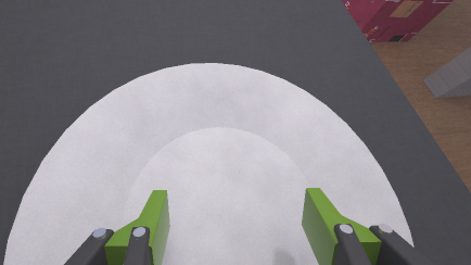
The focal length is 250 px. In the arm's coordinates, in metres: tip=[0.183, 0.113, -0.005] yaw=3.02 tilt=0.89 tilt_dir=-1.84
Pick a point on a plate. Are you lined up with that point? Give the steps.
Plate: at (216, 184)
Spot straight below the gripper: (225, 215)
Offset right in the picture ~ -0.005 m
Offset up in the picture ~ 0.018 m
Picture right, in the arm's axes = (cos(yaw), sin(yaw)) = (cos(3.02), sin(3.02)) = (-0.993, 0.121)
Picture up, in the arm's axes = (-sin(yaw), cos(yaw)) = (-0.121, -0.993)
Move = offset right * picture right + offset up * picture up = -0.005 * (-0.993, 0.121) + 0.018 * (-0.121, -0.993) = (0.003, -0.018) m
New position = tip + move = (0.183, 0.113) + (0.003, -0.018) = (0.186, 0.095) m
Distance to move = sqrt(0.003**2 + (-0.018)**2) = 0.018 m
Lined up (within 0.02 m)? 0.018 < 0.02, so yes
